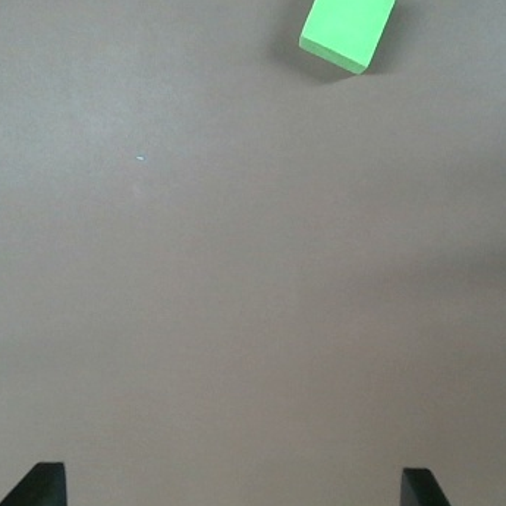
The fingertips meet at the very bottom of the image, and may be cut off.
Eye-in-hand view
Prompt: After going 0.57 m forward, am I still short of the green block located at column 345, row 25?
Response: nope

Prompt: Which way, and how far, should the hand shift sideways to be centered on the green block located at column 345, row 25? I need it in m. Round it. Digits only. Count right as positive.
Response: 0.07

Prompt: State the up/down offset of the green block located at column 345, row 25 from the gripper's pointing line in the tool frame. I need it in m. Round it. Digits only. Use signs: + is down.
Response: -0.24

